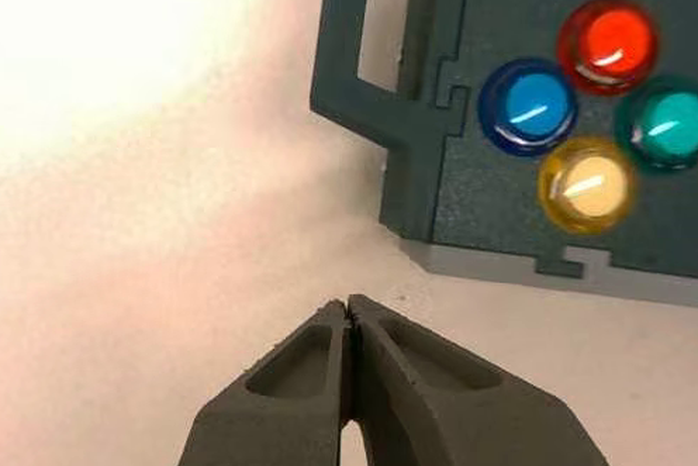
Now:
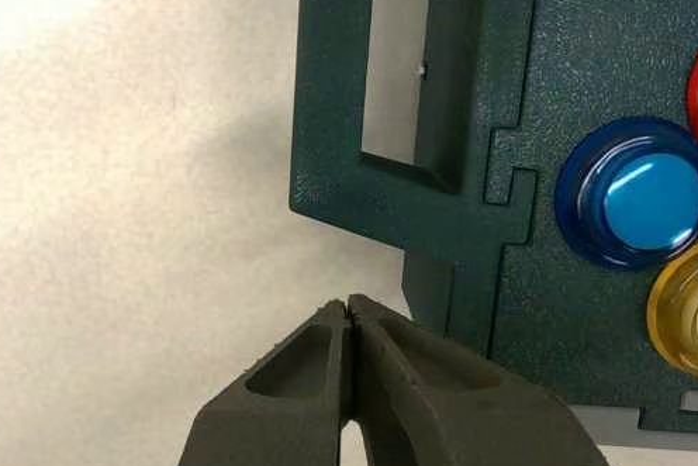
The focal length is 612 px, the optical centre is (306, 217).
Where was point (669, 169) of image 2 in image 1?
[548, 91]
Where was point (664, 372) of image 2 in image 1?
[550, 228]
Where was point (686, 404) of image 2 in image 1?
[565, 255]
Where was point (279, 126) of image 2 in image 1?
[290, 95]
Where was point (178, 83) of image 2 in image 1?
[217, 59]
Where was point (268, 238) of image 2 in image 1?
[275, 181]
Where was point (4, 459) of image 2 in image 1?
[41, 358]
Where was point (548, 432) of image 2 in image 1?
on the gripper
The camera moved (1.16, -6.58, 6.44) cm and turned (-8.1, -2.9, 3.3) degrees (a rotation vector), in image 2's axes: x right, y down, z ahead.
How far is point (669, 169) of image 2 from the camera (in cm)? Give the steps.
In image 1: (548, 91)
Lens distortion: small
Without the rotation = (548, 91) rotated by (8.1, 2.9, -3.3) degrees = (585, -22)
Disparity in y = -22 - 169 = -191 px
Pixels from centre = -22 - 217 = -239 px
Depth = (focal length · move down - pixels from centre · move ahead) / disparity = (612 · (-6.58) - (-239) · 6.44) / (-191) = (-4026.96 - (-1539.16)) / (-191) = -2487.8 / (-191) = 13.0 cm
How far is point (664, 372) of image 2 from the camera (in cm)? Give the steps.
In image 1: (550, 228)
Lens distortion: small
Without the rotation = (550, 228) rotated by (8.1, 2.9, -3.3) degrees = (587, 125)
Disparity in y = 125 - 372 = -247 px
Pixels from centre = 125 - 217 = -92 px
Depth = (focal length · move down - pixels from centre · move ahead) / disparity = (612 · (-6.58) - (-92) · 6.44) / (-247) = (-4026.96 - (-592.48)) / (-247) = -3434.48 / (-247) = 13.9 cm
